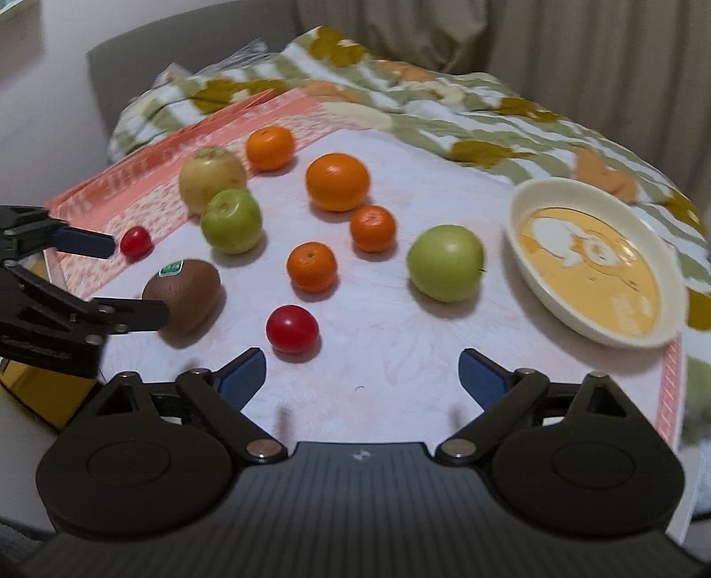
farther one between the red tomato at (292, 328) and the child-style bowl: The child-style bowl.
spatial distance the child-style bowl at (589, 258) to the red tomato at (292, 328): 26.6cm.
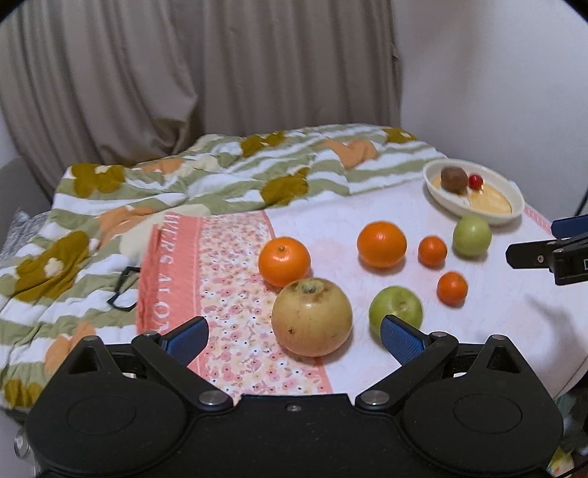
farther one between the big yellow fruit at (311, 312) and the small red tomato: The small red tomato.
spatial distance the big yellow fruit at (311, 312) to the small red tomato at (474, 181): 42.3cm.
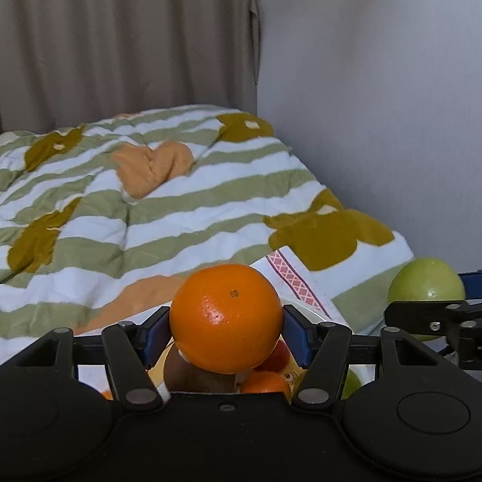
farther one between the kiwi and the green apple at (424, 279): The kiwi.
spatial distance the green apple at (424, 279) to the kiwi at (182, 376): 16.8cm.
